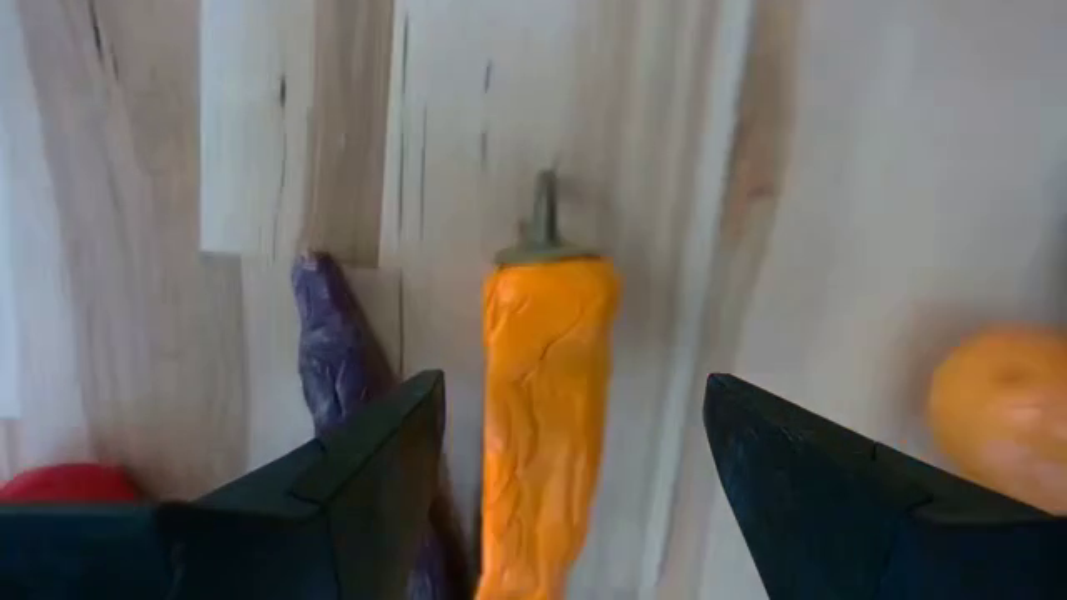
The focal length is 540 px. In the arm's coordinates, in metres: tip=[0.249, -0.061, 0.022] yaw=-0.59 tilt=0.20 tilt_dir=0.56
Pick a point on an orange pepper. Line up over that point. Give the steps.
Orange pepper: pixel (537, 417)
Where the gripper would land: (582, 390)
Offset right in the picture ≈ -0.009 m
Offset up in the picture ≈ -0.006 m
Picture right, in the arm's axes = (cos(yaw), sin(yaw)) = (cos(-0.59), sin(-0.59)) = (0.831, -0.556)
Picture up, in the arm's axes = (-sin(yaw), cos(yaw)) = (0.556, 0.831)
Move = offset right · picture right + offset up · picture up = -0.009 · (0.831, -0.556) + (-0.006) · (0.556, 0.831) = (-0.011, 0.000) m
Goal = tip + move = (0.249, -0.061) + (-0.011, 0.000) = (0.238, -0.061) m
Distance to move = √((-0.011)² + 0.000²) = 0.011 m
Already lined up (within 0.02 m)? 0.011 < 0.02, so yes
